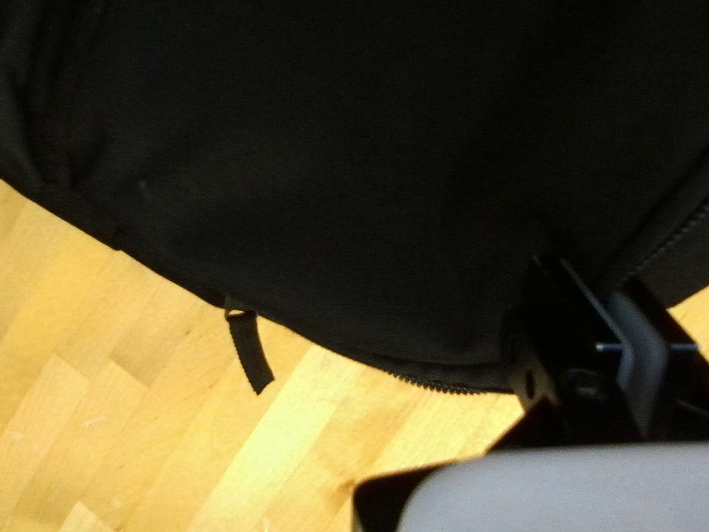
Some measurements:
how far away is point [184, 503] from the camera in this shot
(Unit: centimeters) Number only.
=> 34.2
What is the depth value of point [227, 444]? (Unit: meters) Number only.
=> 0.336
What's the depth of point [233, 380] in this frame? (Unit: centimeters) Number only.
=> 33.4
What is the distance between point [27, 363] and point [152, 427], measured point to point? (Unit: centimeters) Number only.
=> 8.0
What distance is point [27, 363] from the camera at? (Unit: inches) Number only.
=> 13.9
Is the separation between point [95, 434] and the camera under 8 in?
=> No
